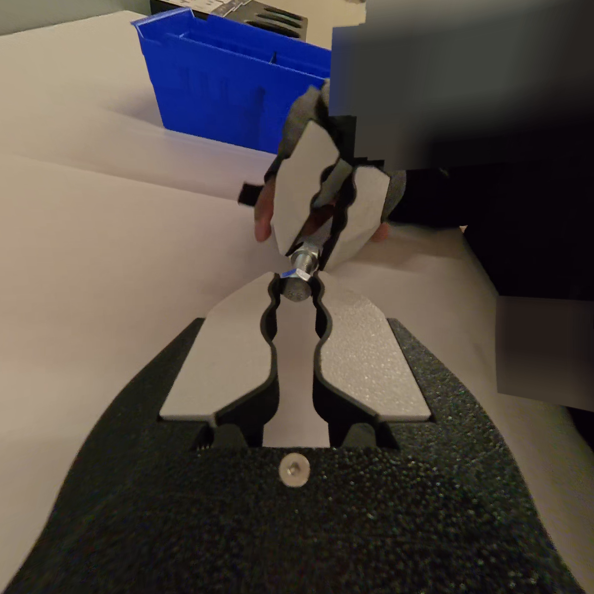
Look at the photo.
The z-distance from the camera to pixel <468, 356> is 22.2 cm.
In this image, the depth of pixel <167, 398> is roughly 6.7 cm.
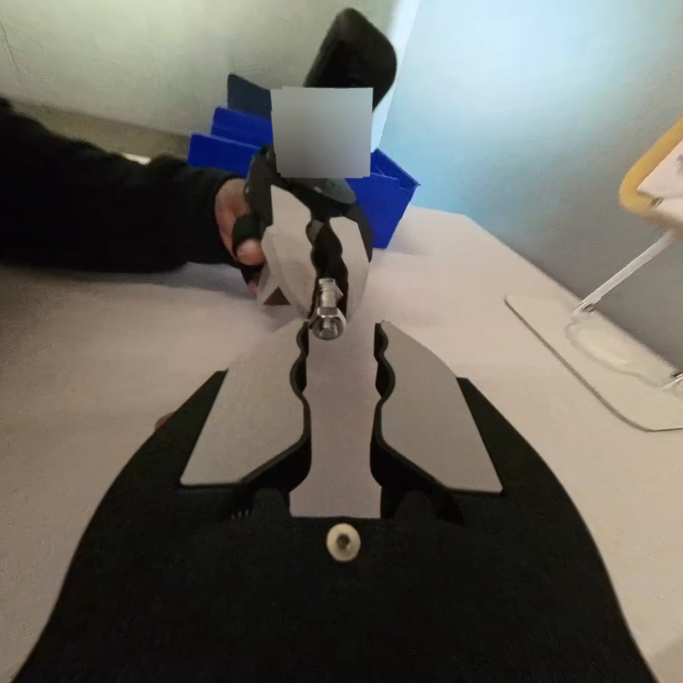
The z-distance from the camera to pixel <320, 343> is 26.4 cm.
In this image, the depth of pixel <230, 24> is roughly 91.4 cm.
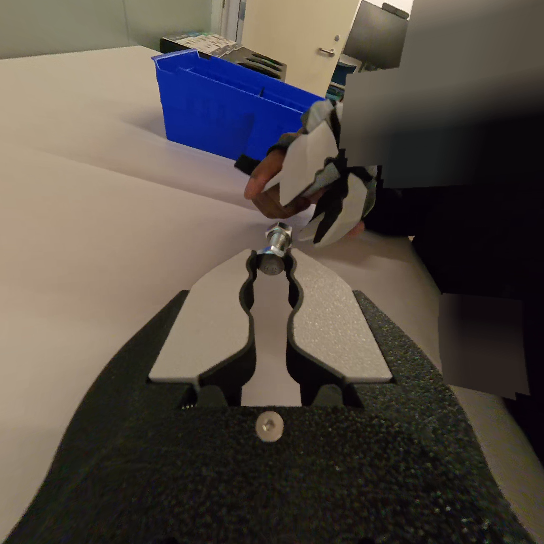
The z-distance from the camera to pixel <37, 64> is 43.9 cm.
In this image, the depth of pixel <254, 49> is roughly 217.1 cm.
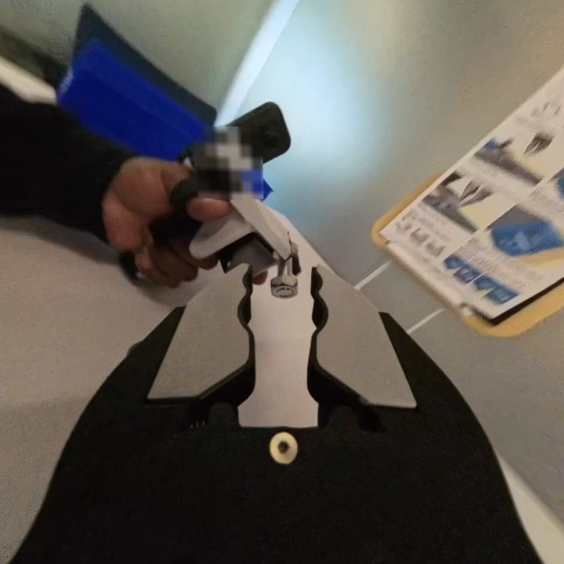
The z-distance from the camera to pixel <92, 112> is 26.8 cm.
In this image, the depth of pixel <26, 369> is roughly 13.1 cm.
